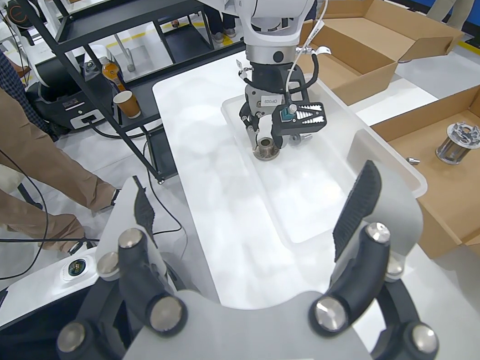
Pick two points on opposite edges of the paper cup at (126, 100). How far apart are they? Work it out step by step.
True span ≈ 11.5 cm
Endpoints: (119, 93), (139, 114)
Span in pixels = sqrt((139 - 119)^2 + (114 - 93)^2) = 29 px
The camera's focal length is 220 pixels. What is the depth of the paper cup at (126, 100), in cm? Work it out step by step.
Depth = focal length * true span / span in pixels = 220 * 11.5 / 29 = 87.2 cm
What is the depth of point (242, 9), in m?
0.267
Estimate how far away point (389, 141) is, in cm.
43.3
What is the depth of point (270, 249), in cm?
32.8
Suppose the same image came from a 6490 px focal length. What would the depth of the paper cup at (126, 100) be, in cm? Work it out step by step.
Depth = focal length * true span / span in pixels = 6490 * 11.5 / 29 = 2573.6 cm
